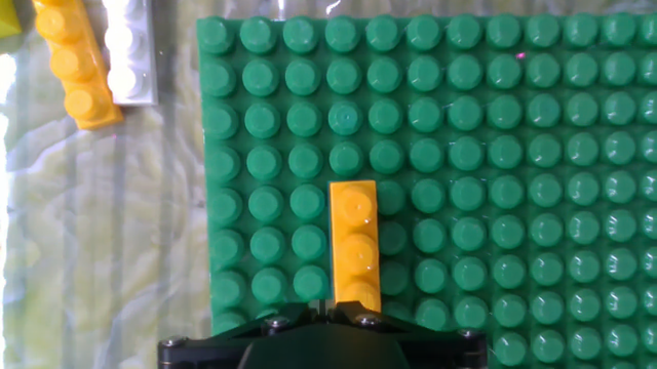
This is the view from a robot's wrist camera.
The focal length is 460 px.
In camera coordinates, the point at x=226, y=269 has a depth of 35 cm.
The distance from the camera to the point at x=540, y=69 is 36 cm.
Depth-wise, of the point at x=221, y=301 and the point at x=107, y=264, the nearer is the point at x=221, y=301.
